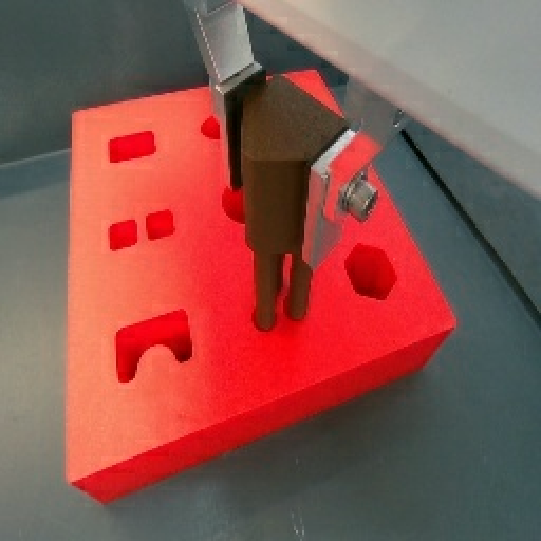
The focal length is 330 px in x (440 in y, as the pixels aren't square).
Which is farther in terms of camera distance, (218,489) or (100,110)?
(100,110)

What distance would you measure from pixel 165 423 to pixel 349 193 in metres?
0.13

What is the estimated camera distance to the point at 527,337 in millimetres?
264

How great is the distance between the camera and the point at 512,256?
284mm

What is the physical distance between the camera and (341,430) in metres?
0.22

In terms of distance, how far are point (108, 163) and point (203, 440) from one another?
174 mm

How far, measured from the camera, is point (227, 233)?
228 mm

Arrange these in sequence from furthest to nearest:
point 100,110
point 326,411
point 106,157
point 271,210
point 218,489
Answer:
point 100,110, point 106,157, point 326,411, point 218,489, point 271,210

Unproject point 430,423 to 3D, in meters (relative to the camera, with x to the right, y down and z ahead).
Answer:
(0.115, 0.080, 0.228)

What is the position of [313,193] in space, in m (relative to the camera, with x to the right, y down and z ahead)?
(0.018, -0.021, 0.119)

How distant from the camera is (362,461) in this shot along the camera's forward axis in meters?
0.21

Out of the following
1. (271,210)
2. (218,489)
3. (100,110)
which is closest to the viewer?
(271,210)

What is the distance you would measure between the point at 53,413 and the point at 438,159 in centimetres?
37.7

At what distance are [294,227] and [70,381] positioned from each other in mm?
137

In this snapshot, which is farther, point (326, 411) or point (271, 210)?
point (326, 411)

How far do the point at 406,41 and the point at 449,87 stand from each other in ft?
0.04

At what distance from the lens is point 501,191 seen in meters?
0.30

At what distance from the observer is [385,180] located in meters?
0.34

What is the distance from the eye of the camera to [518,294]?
28.0cm

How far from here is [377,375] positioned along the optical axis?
0.22m

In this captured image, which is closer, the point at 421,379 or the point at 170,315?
the point at 170,315

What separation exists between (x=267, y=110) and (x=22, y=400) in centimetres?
21.6

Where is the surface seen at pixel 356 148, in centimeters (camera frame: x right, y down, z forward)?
(3.0, -3.0, 10.9)
